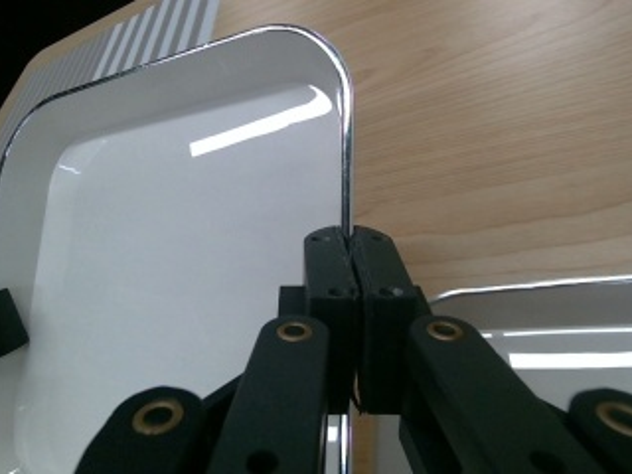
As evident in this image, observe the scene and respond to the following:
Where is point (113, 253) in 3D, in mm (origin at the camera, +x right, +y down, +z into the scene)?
(-80, 7, 168)

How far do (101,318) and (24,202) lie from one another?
0.06 metres

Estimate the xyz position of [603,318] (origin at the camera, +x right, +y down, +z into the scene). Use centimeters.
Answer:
(8.8, 2.5, 13.2)

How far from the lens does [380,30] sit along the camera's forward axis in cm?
25.7

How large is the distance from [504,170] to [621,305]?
0.231 feet

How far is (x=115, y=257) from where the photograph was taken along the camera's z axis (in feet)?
0.55

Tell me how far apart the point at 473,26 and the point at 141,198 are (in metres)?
0.19

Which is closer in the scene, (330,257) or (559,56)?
(330,257)

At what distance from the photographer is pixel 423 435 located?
0.07m

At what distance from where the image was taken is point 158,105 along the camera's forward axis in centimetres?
17.0

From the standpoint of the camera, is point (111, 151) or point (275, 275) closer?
point (275, 275)

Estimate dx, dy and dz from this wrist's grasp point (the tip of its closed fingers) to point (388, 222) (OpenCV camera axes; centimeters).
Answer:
(2.5, -1.3, 7.8)

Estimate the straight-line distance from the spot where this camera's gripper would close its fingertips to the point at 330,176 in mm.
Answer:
31

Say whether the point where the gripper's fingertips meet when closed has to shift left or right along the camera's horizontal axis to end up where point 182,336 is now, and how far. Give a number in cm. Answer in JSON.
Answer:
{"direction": "left", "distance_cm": 5.2}

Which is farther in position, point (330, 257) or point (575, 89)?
point (575, 89)

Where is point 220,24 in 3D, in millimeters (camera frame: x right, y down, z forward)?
(-79, -176, 353)

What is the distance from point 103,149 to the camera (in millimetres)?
181

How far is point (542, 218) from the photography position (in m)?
0.16

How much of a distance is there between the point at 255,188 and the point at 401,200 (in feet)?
0.25

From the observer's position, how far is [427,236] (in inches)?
7.04

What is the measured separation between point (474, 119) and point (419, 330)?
0.15 meters

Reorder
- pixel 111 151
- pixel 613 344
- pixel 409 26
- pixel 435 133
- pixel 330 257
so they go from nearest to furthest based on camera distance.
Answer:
pixel 330 257 < pixel 613 344 < pixel 111 151 < pixel 435 133 < pixel 409 26

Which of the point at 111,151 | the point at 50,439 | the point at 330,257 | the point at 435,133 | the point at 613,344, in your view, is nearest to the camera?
the point at 330,257

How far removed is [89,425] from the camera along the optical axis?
5.90 inches

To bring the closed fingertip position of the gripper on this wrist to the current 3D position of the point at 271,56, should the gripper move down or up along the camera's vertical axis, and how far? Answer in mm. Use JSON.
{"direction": "up", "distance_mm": 65}

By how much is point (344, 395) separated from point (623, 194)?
135 mm

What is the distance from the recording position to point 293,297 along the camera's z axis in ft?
0.27
